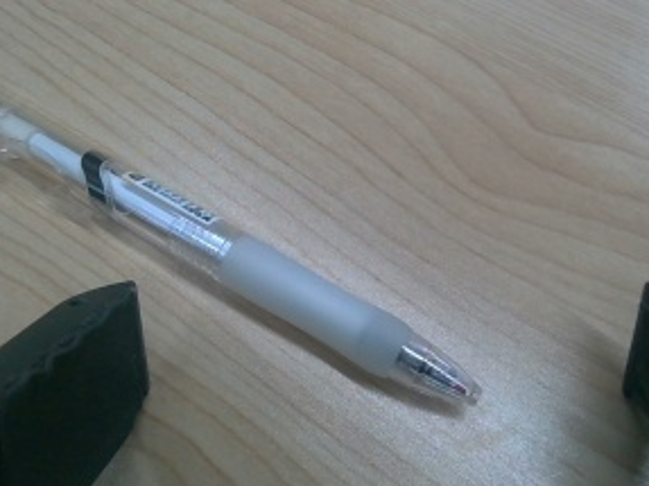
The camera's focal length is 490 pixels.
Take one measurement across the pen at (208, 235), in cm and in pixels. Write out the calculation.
Actual span: about 1.1 cm
Endpoints: (193, 263), (218, 218)
Span in pixels = sqrt((218 - 193)^2 + (263 - 218)^2) = 51 px
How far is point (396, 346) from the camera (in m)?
0.09
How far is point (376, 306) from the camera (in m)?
0.10
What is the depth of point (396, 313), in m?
0.10
